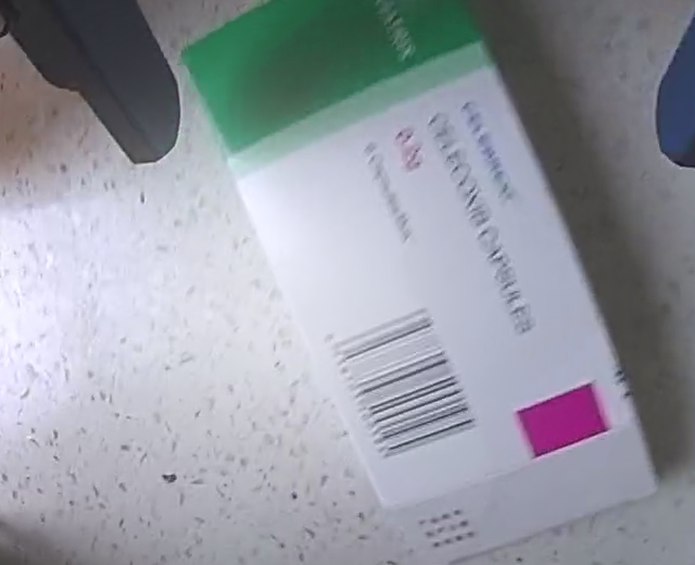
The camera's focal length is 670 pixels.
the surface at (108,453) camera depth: 17.0 cm
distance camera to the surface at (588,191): 13.8 cm
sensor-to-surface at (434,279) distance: 12.6 cm
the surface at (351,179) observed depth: 12.7 cm
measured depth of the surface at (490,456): 12.9 cm
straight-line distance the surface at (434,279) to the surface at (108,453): 10.5 cm
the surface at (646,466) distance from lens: 12.3 cm
